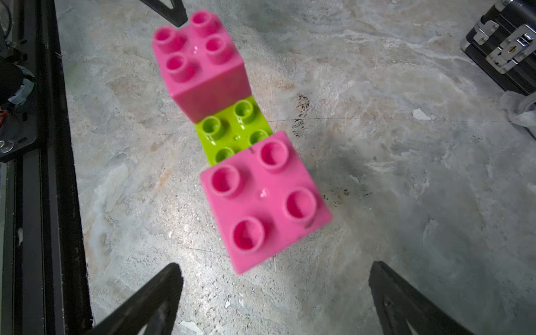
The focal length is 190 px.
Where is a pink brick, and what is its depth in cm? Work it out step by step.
Pixel: (268, 206)
Endpoints: (234, 155), (286, 247)
Size in pixels = sqrt((286 - 234)^2 + (247 - 155)^2) = 106 px
Physical size: about 3.1 cm
Distance = focal length * physical size / size in pixels = 190 * 3.1 / 106 = 5.6 cm
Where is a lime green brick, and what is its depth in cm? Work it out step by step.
Pixel: (237, 127)
Endpoints: (202, 145), (262, 114)
Size in pixels = sqrt((262 - 202)^2 + (145 - 114)^2) = 68 px
Physical size: about 3.1 cm
Distance = focal length * physical size / size in pixels = 190 * 3.1 / 68 = 8.7 cm
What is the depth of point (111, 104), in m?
0.26
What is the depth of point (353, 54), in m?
0.26
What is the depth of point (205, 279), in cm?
18.2
